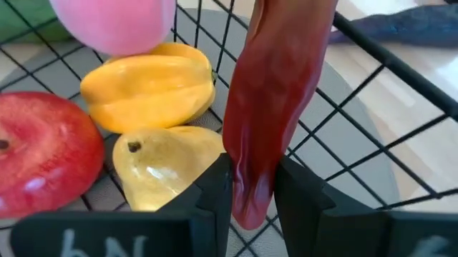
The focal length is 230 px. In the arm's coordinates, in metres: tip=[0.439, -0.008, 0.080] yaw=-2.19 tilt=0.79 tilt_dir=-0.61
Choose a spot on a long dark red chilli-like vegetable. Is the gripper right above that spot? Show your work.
Long dark red chilli-like vegetable: pixel (275, 100)
Spot straight below the gripper: (250, 165)
Gap right in the picture ≈ 0.008 m
Gap up in the picture ≈ 0.016 m
Picture right, in the arm's axes = (cos(yaw), sin(yaw)) = (cos(-2.19), sin(-2.19)) = (-0.580, -0.814)
Picture up, in the arm's axes = (-sin(yaw), cos(yaw)) = (0.814, -0.580)
Move = gap right * picture right + gap up * picture up = 0.008 * (-0.580, -0.814) + 0.016 * (0.814, -0.580) = (0.008, -0.016) m
Goal = tip + move = (0.439, -0.008) + (0.008, -0.016) = (0.447, -0.024) m
Length of the move = sqrt(0.008^2 + (-0.016)^2) = 0.018 m
Lined up (within 0.02 m)? 0.018 < 0.02, so yes
